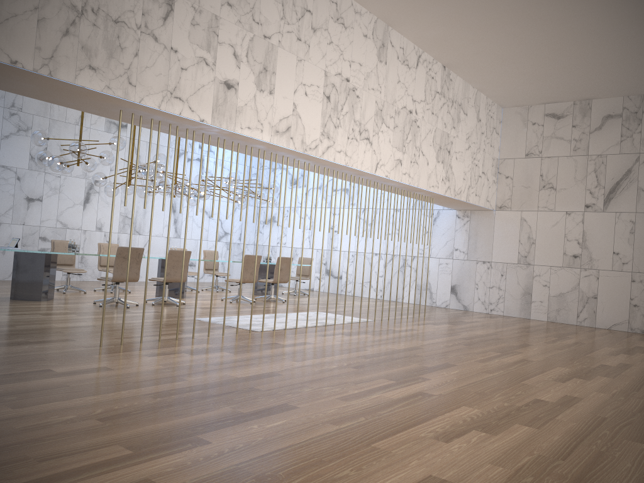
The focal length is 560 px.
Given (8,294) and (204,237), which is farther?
(204,237)

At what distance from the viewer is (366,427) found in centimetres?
370

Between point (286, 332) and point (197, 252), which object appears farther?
point (197, 252)

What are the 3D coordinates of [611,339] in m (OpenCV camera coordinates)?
(5.22, 1.76, 10.04)

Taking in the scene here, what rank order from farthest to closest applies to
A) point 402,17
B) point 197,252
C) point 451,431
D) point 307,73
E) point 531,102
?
point 197,252 → point 531,102 → point 402,17 → point 307,73 → point 451,431

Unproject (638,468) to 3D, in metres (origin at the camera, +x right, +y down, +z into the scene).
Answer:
(1.89, 1.35, 3.33)

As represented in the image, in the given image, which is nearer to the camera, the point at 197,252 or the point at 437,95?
the point at 437,95

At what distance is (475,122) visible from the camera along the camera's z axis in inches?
485

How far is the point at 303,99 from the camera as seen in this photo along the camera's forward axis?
7642 millimetres

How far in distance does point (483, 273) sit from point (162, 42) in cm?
999

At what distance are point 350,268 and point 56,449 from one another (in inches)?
522

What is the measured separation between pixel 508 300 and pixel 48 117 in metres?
11.5

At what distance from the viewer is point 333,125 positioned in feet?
26.9

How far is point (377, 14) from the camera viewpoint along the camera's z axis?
888 centimetres

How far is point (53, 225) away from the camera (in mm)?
13063

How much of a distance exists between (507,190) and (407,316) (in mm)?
4596

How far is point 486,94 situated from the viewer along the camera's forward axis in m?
12.6

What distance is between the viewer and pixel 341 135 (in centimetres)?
837

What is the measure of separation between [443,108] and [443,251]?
173 inches

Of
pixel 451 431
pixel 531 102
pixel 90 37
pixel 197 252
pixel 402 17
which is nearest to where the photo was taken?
pixel 451 431

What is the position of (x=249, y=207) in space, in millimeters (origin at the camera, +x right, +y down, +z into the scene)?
(-2339, -1093, 18114)

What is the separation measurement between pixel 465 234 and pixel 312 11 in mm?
7842

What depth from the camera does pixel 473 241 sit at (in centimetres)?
1378
